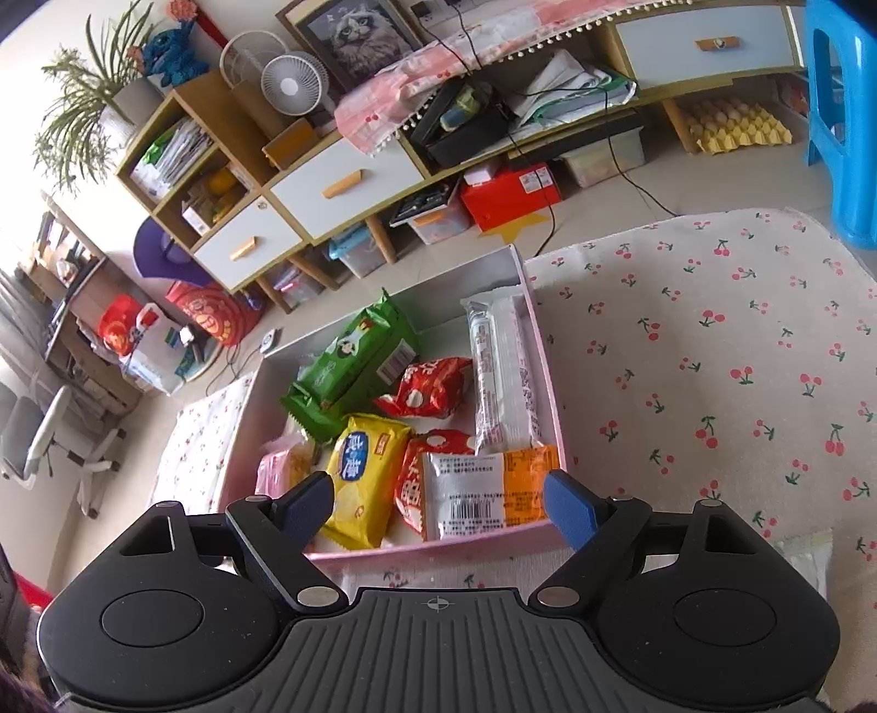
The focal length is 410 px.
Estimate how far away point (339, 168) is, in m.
0.870
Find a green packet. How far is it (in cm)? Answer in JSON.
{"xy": [370, 355], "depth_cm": 27.8}
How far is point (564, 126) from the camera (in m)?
0.724
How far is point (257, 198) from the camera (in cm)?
94.1
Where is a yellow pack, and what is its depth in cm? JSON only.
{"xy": [370, 449], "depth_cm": 24.7}
